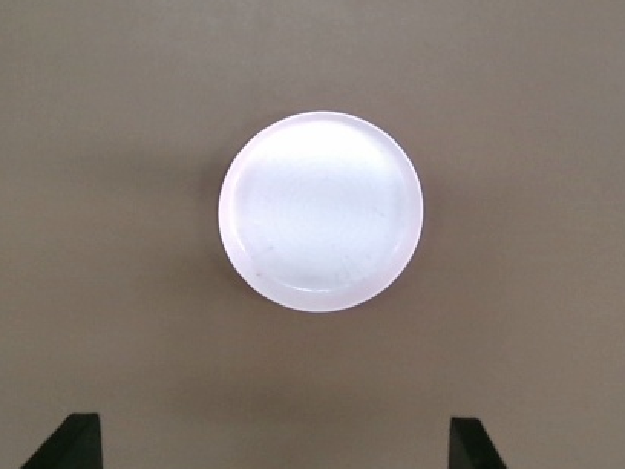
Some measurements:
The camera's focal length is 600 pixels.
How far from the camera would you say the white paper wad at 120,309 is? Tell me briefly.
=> The camera can't see the white paper wad from here.
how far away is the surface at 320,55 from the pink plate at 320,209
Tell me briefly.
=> ~137 mm
